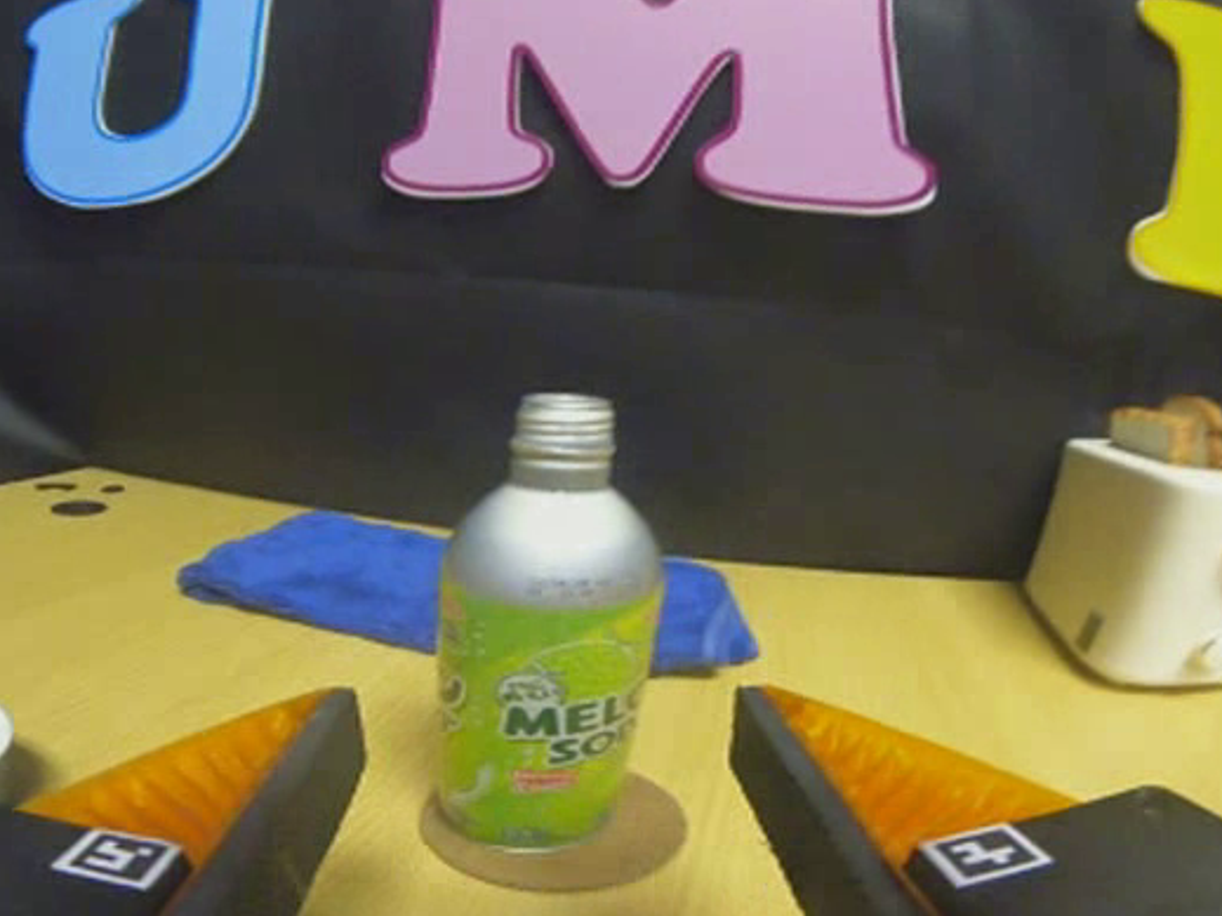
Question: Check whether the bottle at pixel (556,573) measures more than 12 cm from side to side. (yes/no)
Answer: No.

